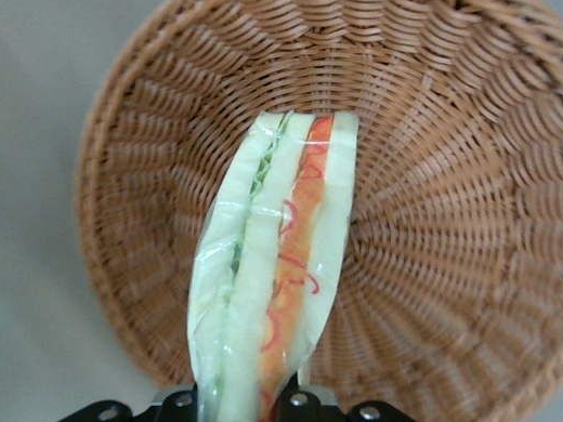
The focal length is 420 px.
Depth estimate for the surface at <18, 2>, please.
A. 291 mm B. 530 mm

A

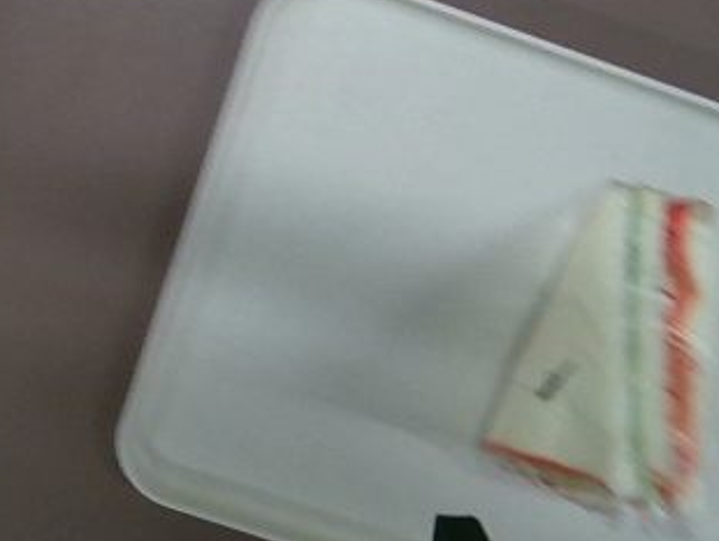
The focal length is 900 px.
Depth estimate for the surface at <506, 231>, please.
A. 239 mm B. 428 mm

B

